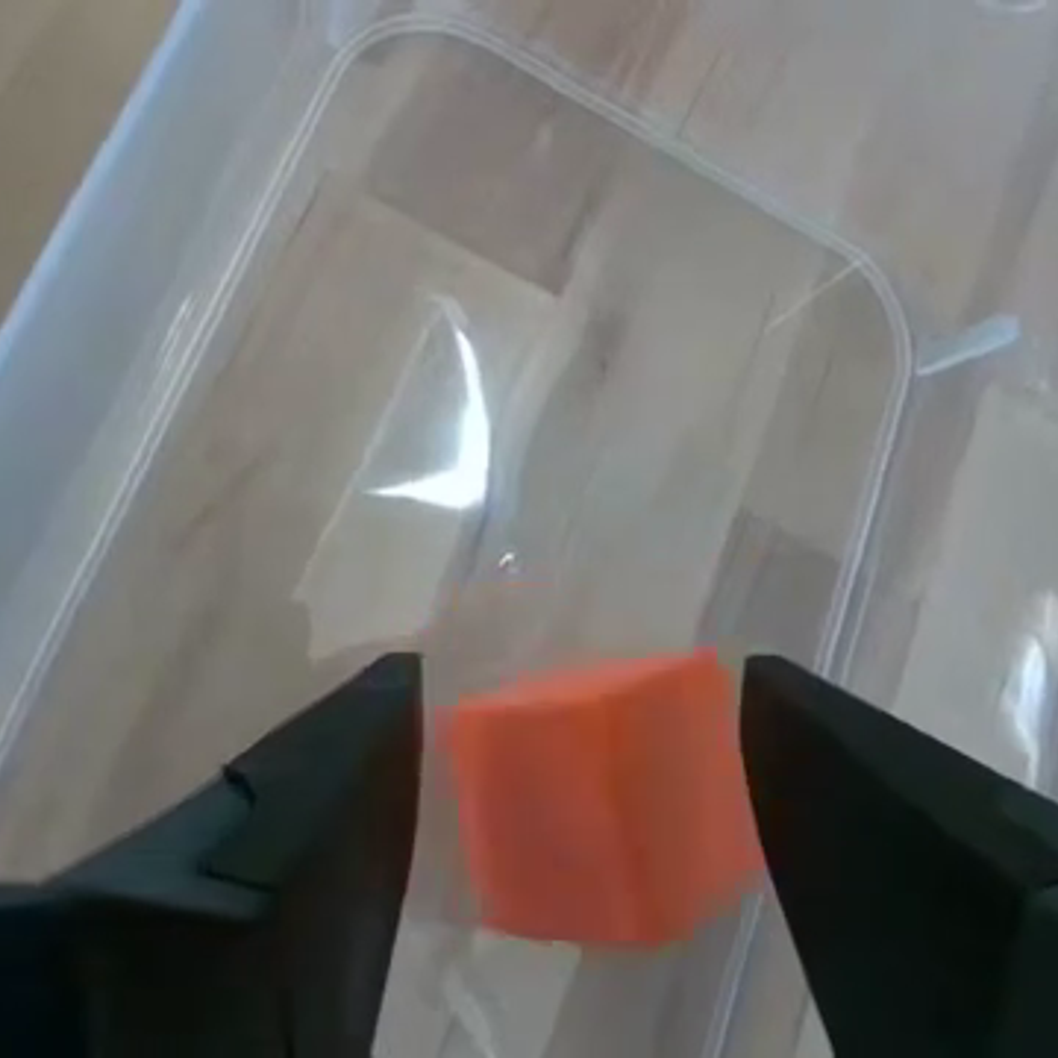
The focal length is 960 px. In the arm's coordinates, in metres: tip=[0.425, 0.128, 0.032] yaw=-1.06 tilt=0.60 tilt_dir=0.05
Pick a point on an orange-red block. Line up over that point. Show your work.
Orange-red block: pixel (592, 794)
Spot straight below the gripper: (562, 705)
Gap right in the picture ≈ 0.003 m
Gap up in the picture ≈ -0.011 m
Picture right, in the arm's axes = (cos(yaw), sin(yaw)) = (cos(-1.06), sin(-1.06)) = (0.489, -0.872)
Picture up, in the arm's axes = (-sin(yaw), cos(yaw)) = (0.872, 0.489)
Move = gap right · picture right + gap up · picture up = 0.003 · (0.489, -0.872) + (-0.011) · (0.872, 0.489) = (-0.008, -0.008) m
Target = tip + move = (0.425, 0.128) + (-0.008, -0.008) = (0.417, 0.120) m
Distance to move = √((-0.008)² + (-0.008)²) = 0.011 m
Lined up before moving (within 0.02 m)? 0.011 < 0.02, so yes
